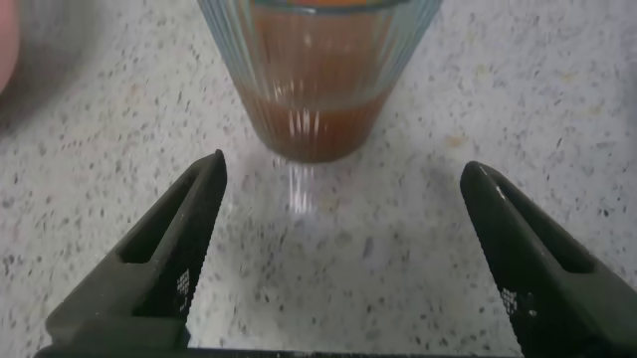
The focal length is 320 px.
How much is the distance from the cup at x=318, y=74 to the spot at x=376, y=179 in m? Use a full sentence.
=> Going straight from the cup at x=318, y=74 to the spot at x=376, y=179 covers 0.091 metres.
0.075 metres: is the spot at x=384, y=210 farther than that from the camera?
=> Yes
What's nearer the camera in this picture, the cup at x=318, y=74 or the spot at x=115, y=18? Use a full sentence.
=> Weighing the cup at x=318, y=74 against the spot at x=115, y=18 for camera distance, the nearer is the cup at x=318, y=74.
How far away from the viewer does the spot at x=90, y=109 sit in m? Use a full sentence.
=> Looking through the camera, the spot at x=90, y=109 is about 0.181 metres away.
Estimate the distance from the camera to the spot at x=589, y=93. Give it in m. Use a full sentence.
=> Seen from the camera, the spot at x=589, y=93 lies at a depth of 0.200 metres.
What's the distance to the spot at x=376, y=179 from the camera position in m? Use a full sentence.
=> Looking through the camera, the spot at x=376, y=179 is about 0.175 metres away.
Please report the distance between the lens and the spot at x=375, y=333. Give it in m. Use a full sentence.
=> The distance from the camera to the spot at x=375, y=333 is 0.149 metres.
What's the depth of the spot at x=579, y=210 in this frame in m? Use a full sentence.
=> The camera is separated from the spot at x=579, y=210 by 0.173 metres.
